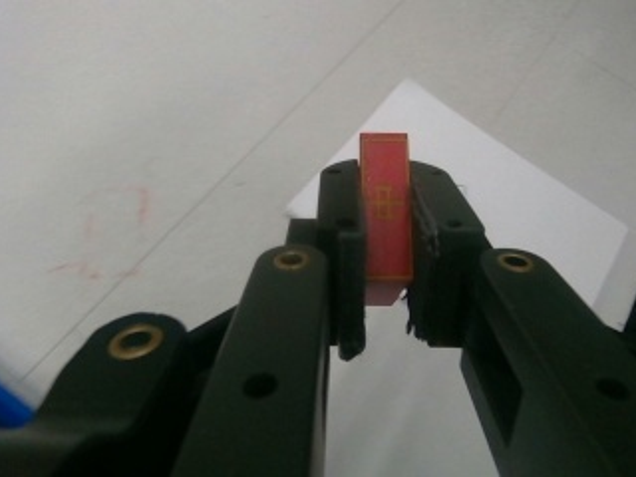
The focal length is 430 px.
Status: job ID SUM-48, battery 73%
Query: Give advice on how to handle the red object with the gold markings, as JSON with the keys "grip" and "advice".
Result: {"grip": "gentle but firm", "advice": "Hold it by its sides and lower it slowly before letting go, so it isn't crushed or dropped."}
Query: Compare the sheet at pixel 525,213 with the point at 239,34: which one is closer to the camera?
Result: the sheet at pixel 525,213
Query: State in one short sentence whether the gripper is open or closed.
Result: The gripper is mostly closed, with its fingers pinching a slim red object.
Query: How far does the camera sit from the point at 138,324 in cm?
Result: 6.8 centimetres
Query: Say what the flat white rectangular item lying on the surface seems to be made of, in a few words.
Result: Probably paper
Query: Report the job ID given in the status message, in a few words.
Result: SUM-48
